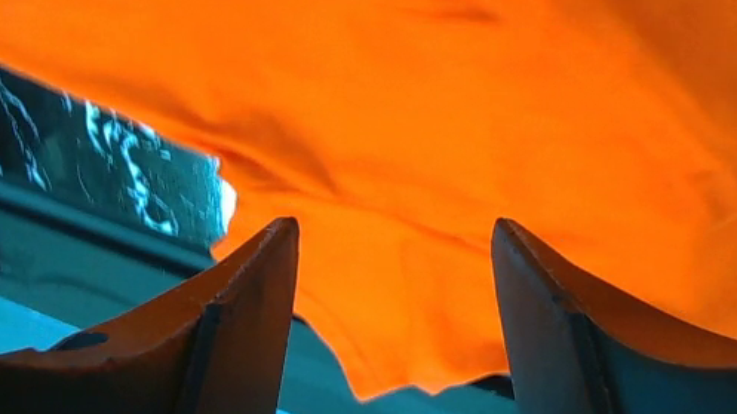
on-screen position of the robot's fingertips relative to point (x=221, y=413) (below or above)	above
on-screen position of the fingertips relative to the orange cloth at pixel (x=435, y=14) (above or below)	below
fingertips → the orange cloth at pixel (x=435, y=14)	0.086 metres
